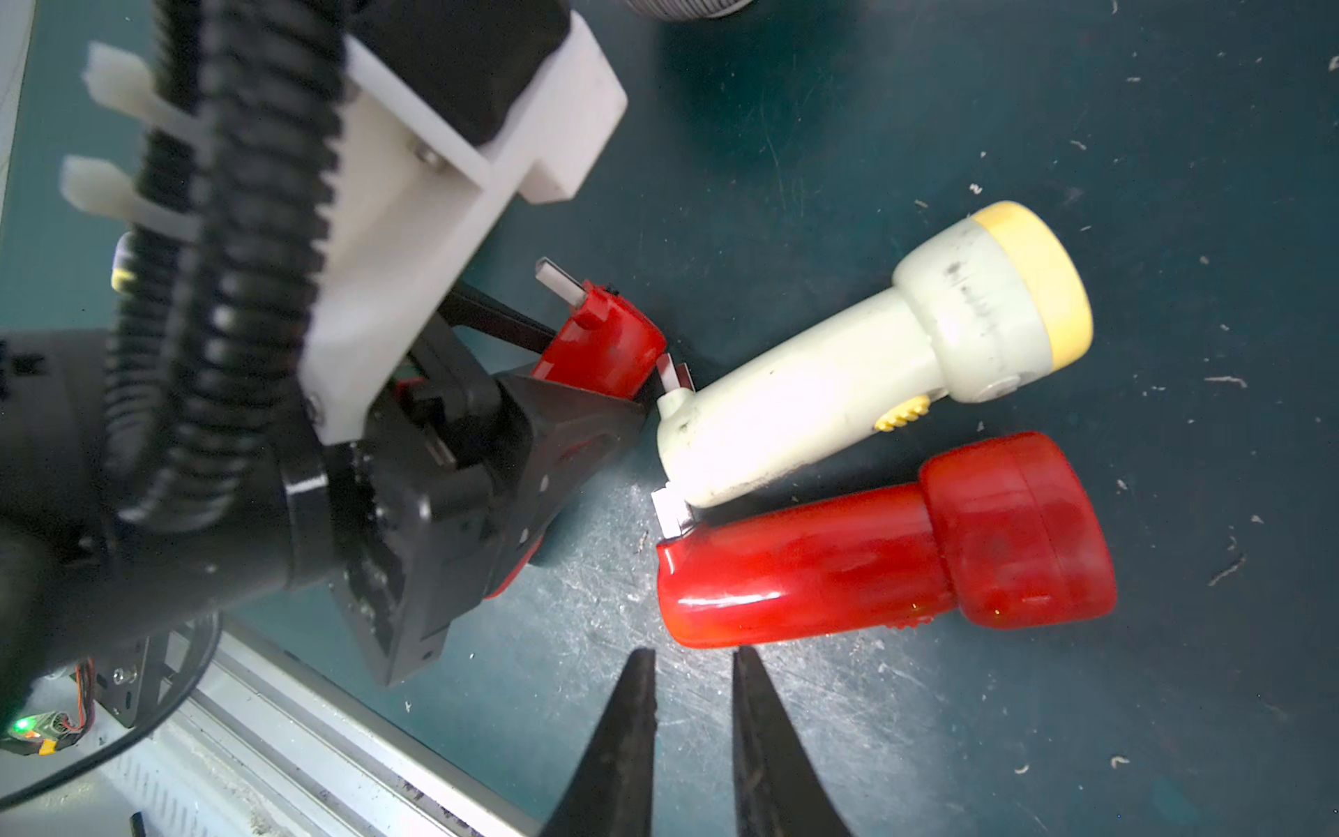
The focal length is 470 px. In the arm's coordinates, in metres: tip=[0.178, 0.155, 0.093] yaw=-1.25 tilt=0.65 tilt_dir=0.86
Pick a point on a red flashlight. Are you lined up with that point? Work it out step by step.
Red flashlight: pixel (983, 542)
Going straight down, the gripper lands at: (748, 602)
Gap right in the picture ≈ 0.060 m
Gap up in the picture ≈ 0.022 m
Picture right, in the arm's axes = (cos(yaw), sin(yaw)) = (cos(-1.25), sin(-1.25)) = (0.315, -0.949)
Picture up, in the arm's axes = (-sin(yaw), cos(yaw)) = (0.949, 0.315)
Move = gap right × picture right + gap up × picture up = 0.060 × (0.315, -0.949) + 0.022 × (0.949, 0.315) = (0.040, -0.050) m
Target = tip + move = (0.178, 0.155) + (0.040, -0.050) = (0.218, 0.105) m
Length of the move = √(0.040² + (-0.050)²) = 0.064 m
Lined up (within 0.02 m)? 0.064 ≥ 0.02, so no
